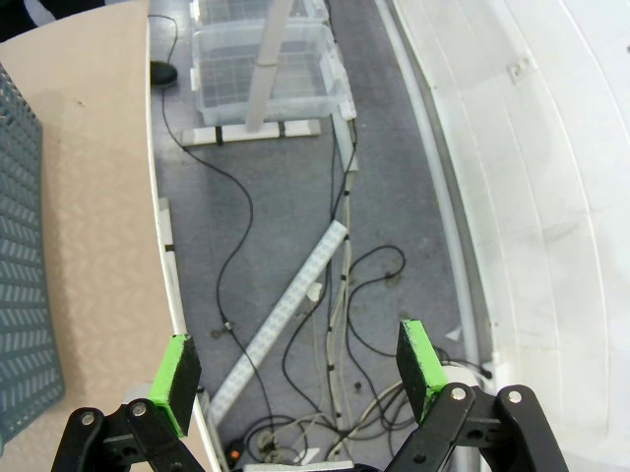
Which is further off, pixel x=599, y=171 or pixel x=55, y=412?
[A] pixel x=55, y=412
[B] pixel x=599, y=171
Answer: [B] pixel x=599, y=171
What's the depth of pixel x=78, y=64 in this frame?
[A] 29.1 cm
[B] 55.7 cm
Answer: [A] 29.1 cm
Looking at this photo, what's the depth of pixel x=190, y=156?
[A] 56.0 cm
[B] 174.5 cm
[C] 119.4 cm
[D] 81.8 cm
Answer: [C] 119.4 cm
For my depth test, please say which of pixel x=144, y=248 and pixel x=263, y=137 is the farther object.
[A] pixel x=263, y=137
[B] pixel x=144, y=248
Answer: [A] pixel x=263, y=137
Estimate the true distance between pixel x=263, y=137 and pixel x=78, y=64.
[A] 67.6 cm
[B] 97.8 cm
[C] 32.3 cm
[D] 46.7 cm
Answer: [B] 97.8 cm
